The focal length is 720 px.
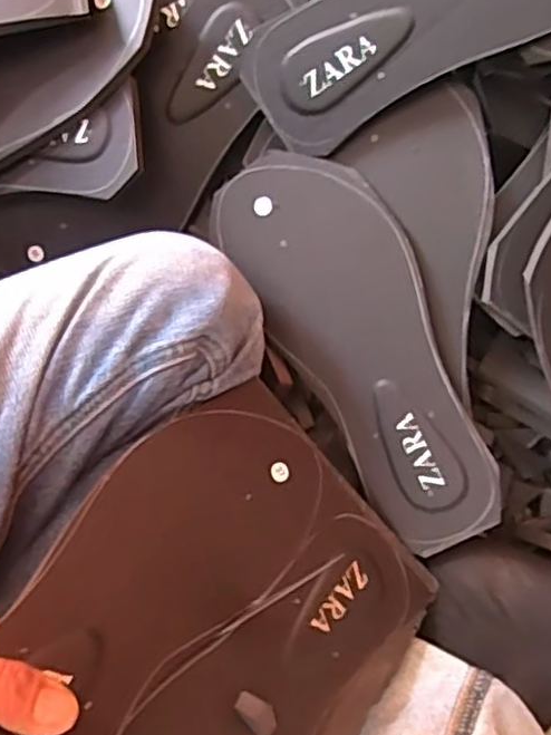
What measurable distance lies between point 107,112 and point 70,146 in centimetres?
3.1

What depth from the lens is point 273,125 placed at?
433mm

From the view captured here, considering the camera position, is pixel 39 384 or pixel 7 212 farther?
pixel 7 212

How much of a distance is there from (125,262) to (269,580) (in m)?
0.182

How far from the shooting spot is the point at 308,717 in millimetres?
365

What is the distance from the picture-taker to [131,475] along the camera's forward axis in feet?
1.151

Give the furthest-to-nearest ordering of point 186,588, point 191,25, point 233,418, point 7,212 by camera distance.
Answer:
point 7,212 > point 191,25 > point 233,418 > point 186,588

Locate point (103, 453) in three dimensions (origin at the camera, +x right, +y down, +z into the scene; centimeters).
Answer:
(-9.1, 4.5, 37.4)

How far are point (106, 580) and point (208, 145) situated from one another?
27.2 cm

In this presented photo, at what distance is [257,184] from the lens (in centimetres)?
43.9

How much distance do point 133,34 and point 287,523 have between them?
0.286 m

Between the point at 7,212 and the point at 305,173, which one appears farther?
the point at 7,212

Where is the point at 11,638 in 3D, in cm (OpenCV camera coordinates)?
(-11.0, 11.2, 29.3)

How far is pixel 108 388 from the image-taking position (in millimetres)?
358

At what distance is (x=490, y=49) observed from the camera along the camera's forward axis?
1.236 feet

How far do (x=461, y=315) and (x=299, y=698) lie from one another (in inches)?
8.97

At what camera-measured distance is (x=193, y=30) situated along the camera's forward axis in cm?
43.1

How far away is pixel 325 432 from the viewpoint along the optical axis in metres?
0.459

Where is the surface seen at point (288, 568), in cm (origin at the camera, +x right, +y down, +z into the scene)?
(0.6, 10.6, 38.4)

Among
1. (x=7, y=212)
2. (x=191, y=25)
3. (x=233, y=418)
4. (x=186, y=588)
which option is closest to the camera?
(x=186, y=588)

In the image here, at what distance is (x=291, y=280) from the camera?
446mm

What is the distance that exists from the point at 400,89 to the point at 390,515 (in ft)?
0.806

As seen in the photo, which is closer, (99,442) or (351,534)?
(99,442)
